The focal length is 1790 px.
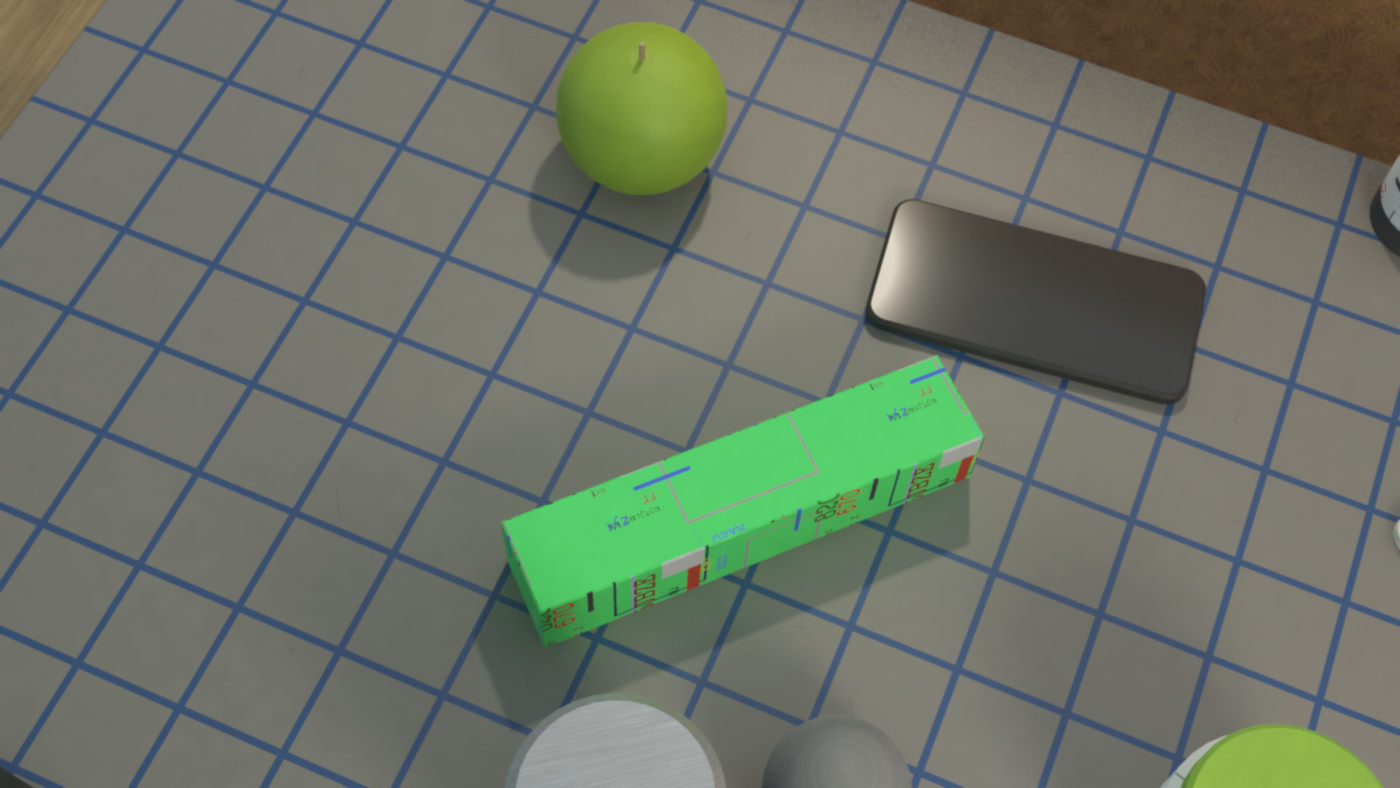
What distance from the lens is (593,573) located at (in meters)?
0.702

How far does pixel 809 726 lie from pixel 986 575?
4.83 inches

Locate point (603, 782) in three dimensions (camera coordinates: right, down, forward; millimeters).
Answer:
(-32, 128, 590)

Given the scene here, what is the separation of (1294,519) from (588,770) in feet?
1.136

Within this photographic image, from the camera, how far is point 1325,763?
61.1 centimetres

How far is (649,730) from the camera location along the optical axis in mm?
599

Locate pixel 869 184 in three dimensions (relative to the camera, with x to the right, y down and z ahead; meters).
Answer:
(0.080, -0.099, 0.842)

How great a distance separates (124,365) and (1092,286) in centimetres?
43.2

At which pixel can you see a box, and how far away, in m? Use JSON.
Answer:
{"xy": [740, 499], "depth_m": 0.719}

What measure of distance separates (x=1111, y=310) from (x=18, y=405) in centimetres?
48.2

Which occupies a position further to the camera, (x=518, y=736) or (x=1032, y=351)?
(x=1032, y=351)

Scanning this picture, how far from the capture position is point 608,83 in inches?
30.68

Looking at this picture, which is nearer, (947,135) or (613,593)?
(613,593)

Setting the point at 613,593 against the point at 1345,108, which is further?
the point at 1345,108

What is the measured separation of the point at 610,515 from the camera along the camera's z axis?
0.714 metres

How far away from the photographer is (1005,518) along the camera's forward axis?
0.762 metres

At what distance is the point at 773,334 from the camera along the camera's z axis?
2.629 feet

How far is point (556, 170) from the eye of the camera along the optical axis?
84.0cm
